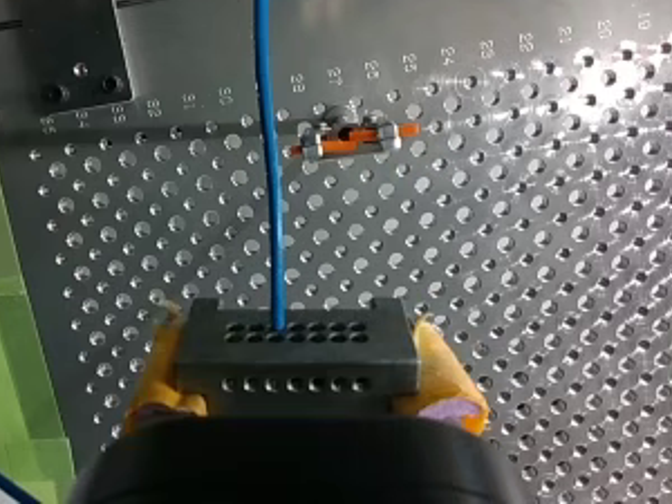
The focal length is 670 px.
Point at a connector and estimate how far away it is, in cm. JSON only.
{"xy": [296, 355], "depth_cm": 11.6}
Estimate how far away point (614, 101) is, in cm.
35.7
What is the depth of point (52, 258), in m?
0.39
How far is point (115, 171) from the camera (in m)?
0.38
